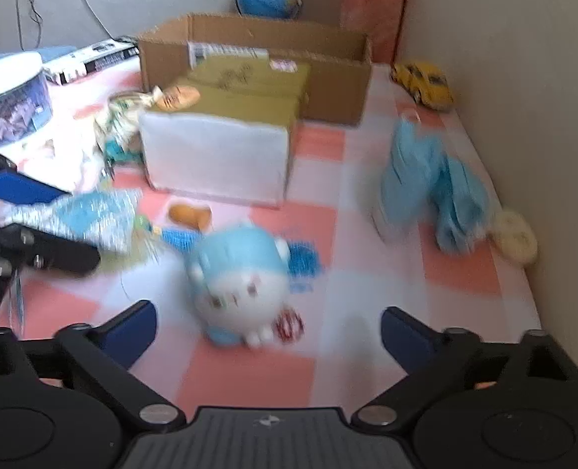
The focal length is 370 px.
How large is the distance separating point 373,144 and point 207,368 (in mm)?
242

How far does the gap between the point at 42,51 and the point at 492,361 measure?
1098 mm

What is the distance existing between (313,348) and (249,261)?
0.05 meters

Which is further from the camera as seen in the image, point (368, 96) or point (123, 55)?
point (123, 55)

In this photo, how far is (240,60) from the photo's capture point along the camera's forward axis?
0.28 meters

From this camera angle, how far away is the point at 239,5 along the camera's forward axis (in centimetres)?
100.5

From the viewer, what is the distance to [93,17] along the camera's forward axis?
46.61 inches

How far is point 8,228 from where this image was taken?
0.12 meters

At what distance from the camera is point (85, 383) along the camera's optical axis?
0.07 metres

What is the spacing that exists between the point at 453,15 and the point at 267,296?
19.86 inches

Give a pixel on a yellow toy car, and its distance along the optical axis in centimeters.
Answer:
(423, 81), 39.6 centimeters

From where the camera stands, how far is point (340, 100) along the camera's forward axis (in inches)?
12.54

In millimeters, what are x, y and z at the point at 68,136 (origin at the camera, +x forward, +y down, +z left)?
(227, -70, 159)

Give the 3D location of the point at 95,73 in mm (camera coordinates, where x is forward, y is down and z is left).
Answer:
(422, -219, 263)

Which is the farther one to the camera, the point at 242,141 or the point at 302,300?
the point at 242,141

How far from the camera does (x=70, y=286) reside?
175 millimetres

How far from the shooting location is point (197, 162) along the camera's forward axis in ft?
0.73

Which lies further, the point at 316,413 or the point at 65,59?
the point at 65,59
